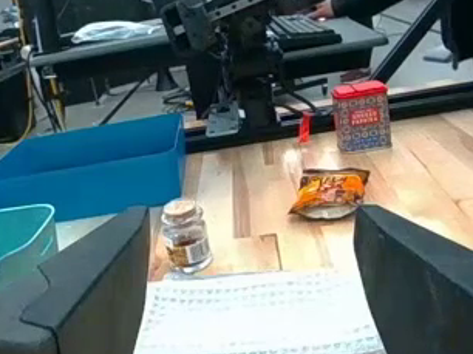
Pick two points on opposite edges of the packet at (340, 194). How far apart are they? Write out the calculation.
Physical size ≈ 6.7 cm
Opposite edges: (299, 194), (364, 194)
Size in the image = 364 − 299 = 65 px
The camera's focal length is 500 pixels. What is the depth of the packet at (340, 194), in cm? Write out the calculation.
Distance from the camera = focal length × physical size ÷ size in the image = 500 × 6.7 ÷ 65 = 51.5 cm
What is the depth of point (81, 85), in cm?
124.1
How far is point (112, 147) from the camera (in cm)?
77.0
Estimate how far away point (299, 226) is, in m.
0.500
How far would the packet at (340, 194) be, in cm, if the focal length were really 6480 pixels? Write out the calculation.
Distance from the camera = focal length × physical size ÷ size in the image = 6480 × 6.7 ÷ 65 = 667.9 cm
